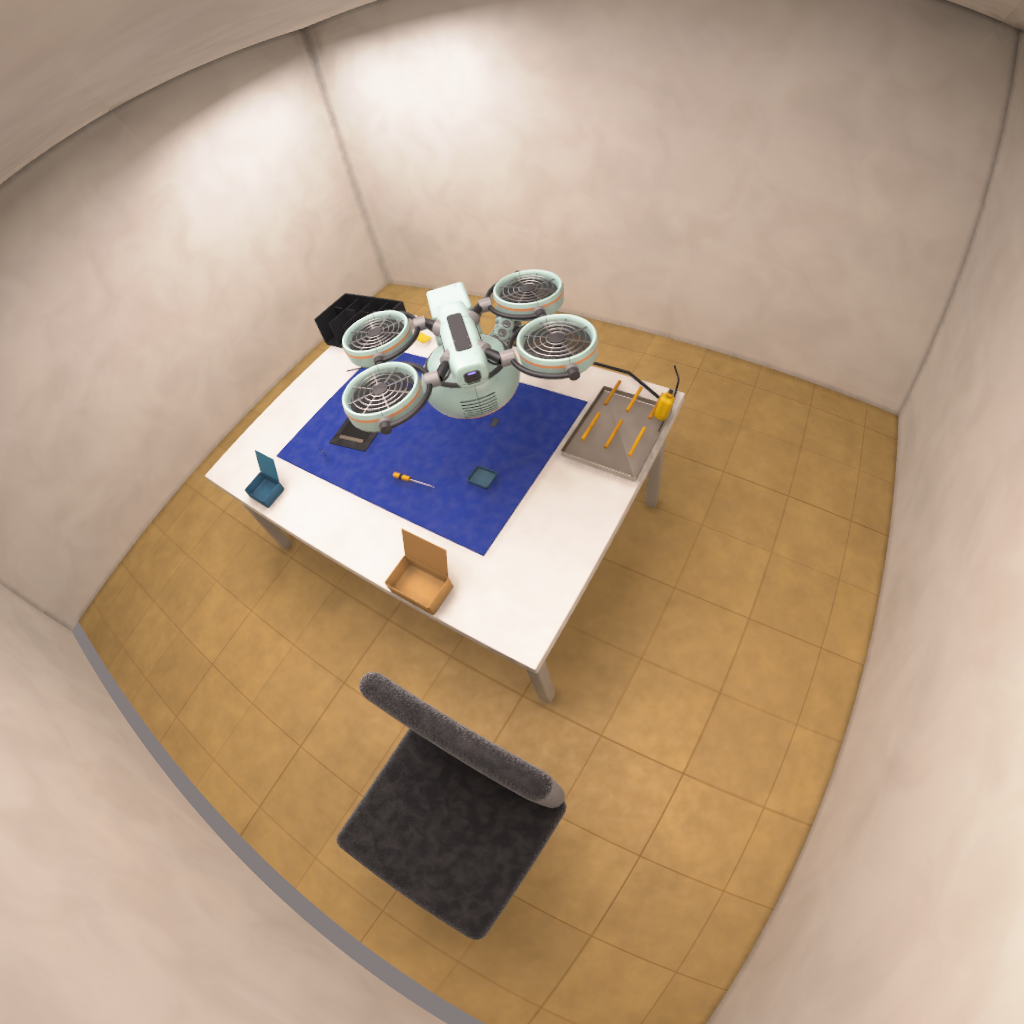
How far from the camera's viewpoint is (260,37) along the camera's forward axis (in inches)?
79.65

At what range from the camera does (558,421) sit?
2.13 metres

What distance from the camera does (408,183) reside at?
11.372 ft

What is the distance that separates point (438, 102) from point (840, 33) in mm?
2551

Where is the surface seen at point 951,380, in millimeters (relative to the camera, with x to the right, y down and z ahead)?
(2189, -655, 1864)

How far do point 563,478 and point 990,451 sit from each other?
1689 millimetres

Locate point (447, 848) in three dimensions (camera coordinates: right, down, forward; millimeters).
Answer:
(-208, 1086, 1418)

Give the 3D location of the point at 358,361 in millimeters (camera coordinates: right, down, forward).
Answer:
(-501, -491, 1591)

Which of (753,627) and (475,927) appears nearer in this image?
(475,927)

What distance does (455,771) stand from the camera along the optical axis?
61.75 inches

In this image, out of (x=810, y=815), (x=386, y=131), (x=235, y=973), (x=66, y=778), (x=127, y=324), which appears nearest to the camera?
(x=235, y=973)

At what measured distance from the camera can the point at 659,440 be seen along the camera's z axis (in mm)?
2000

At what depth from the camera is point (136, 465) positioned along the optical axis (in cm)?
303.0

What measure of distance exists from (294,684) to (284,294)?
118.00 inches

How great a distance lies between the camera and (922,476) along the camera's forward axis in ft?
6.69

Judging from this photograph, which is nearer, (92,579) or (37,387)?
(37,387)

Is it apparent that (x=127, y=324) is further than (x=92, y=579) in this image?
No

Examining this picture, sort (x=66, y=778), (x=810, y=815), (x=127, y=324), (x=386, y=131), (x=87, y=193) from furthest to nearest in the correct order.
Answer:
(x=386, y=131)
(x=127, y=324)
(x=87, y=193)
(x=810, y=815)
(x=66, y=778)

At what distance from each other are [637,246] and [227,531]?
3.30m

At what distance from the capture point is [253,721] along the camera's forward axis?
231.5 cm

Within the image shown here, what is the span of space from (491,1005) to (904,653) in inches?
86.85

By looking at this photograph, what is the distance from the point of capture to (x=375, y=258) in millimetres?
4305

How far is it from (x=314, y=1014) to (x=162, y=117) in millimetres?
4614
